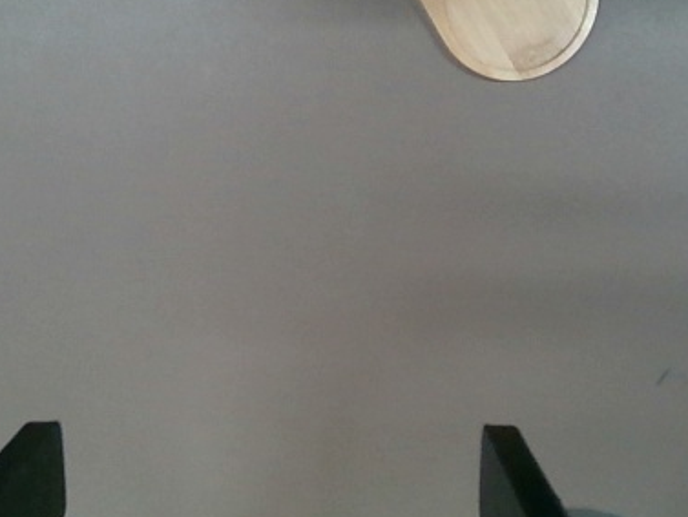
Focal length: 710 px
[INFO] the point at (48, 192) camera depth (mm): 616
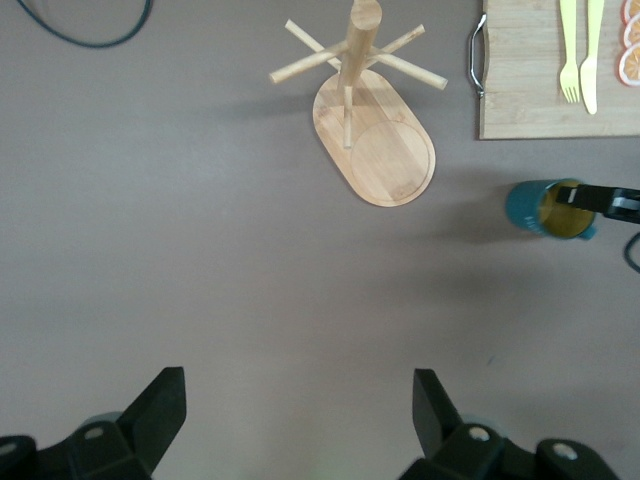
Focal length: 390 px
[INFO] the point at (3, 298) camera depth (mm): 620
